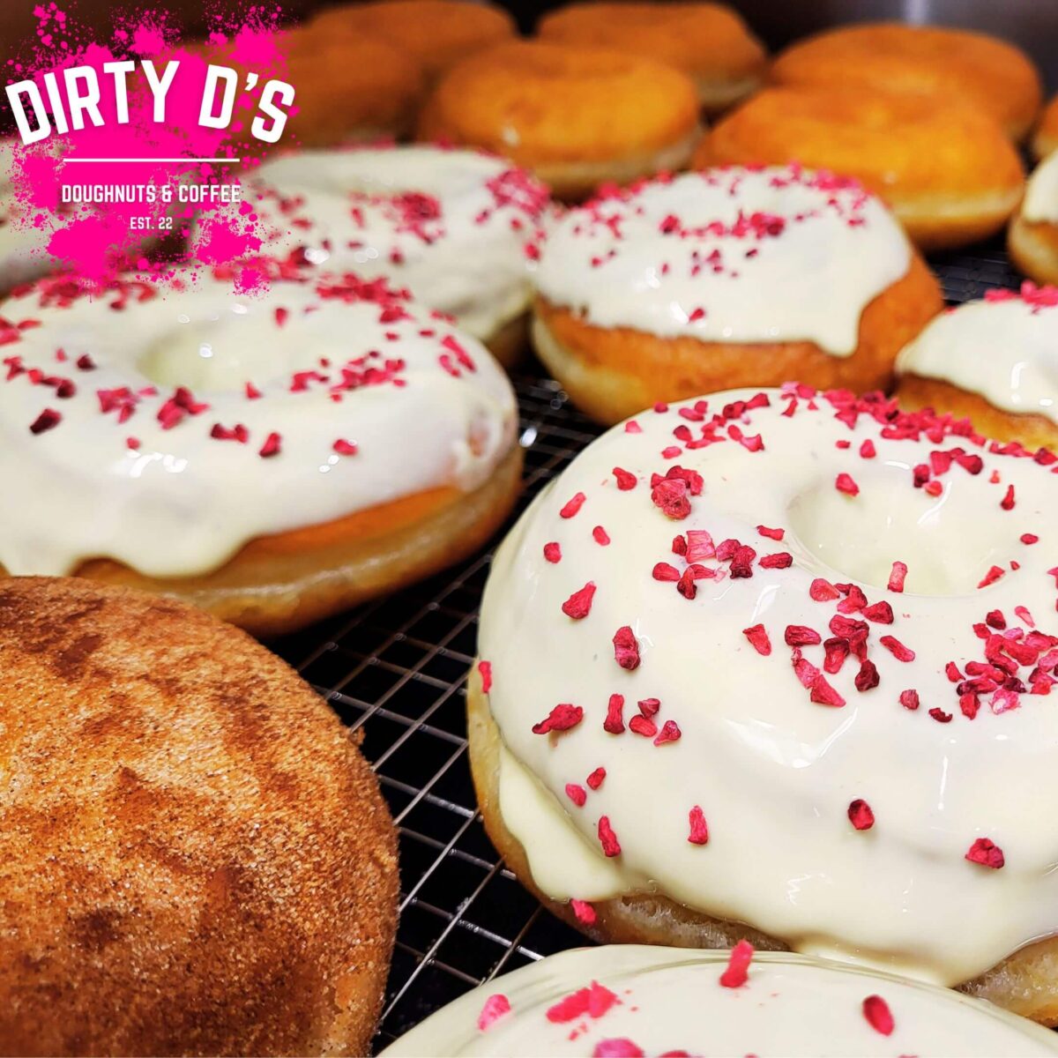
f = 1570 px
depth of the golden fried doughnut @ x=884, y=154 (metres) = 0.458
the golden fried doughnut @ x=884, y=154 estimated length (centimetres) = 9.0
